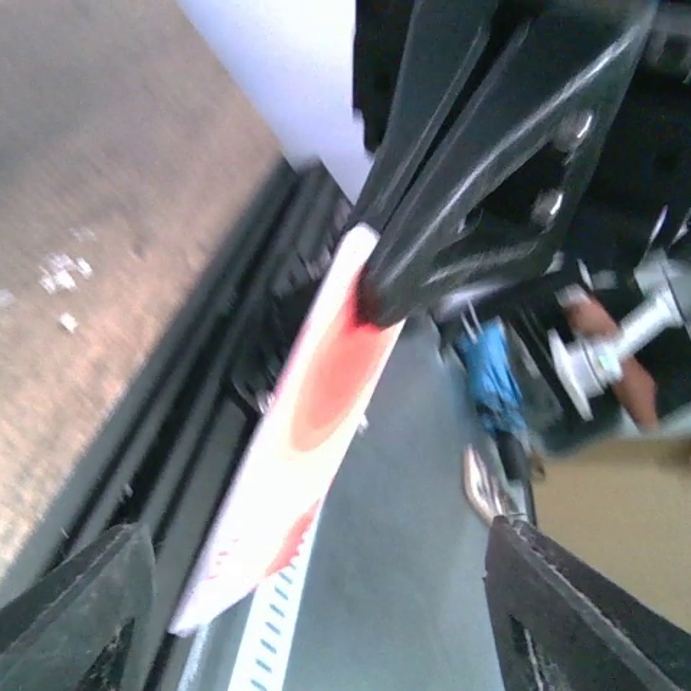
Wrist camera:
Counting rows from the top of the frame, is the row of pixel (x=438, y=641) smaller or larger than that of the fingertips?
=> larger
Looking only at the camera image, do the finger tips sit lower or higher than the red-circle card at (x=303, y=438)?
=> lower
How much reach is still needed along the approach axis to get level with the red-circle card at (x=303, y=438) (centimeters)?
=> 3.2
